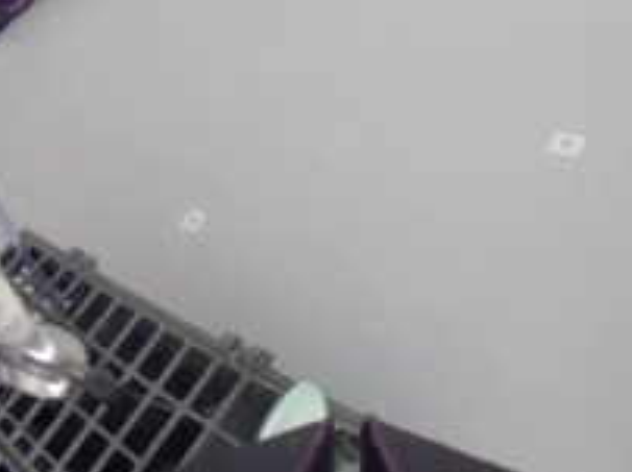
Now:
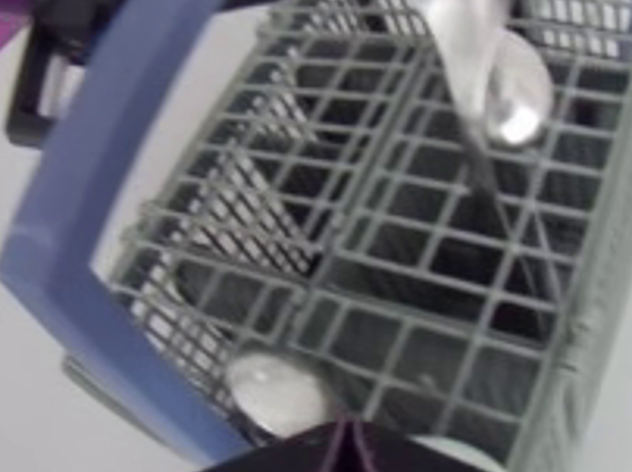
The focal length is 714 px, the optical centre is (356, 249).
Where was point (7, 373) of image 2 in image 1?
out of view
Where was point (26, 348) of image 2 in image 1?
out of view
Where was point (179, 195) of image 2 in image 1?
out of view
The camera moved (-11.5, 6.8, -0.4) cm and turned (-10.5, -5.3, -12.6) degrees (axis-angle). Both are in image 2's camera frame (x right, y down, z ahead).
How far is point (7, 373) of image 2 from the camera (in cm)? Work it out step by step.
Same point in image 1: out of view, so can't triangulate
Depth by eye: about 38.9 cm
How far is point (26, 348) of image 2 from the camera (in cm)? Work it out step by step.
Same point in image 1: out of view, so can't triangulate
Depth by eye: about 39.5 cm
